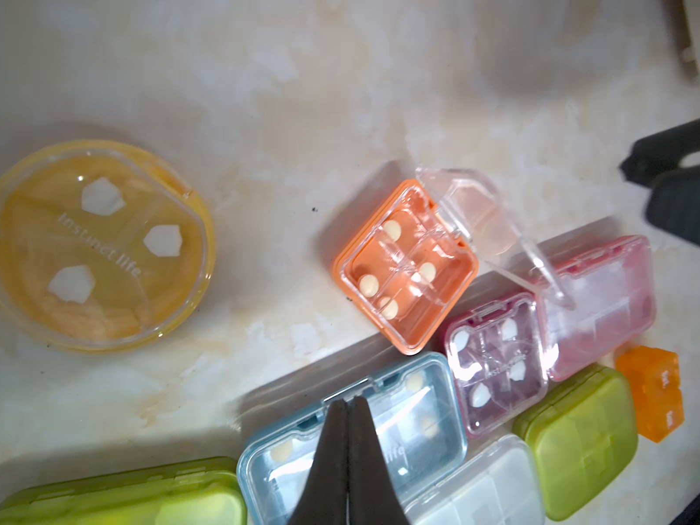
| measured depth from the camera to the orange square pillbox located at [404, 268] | 17 cm |
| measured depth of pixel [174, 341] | 13 cm |
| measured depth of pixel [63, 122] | 12 cm |
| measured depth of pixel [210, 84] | 13 cm |
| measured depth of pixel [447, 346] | 17 cm |
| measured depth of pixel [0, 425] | 11 cm |
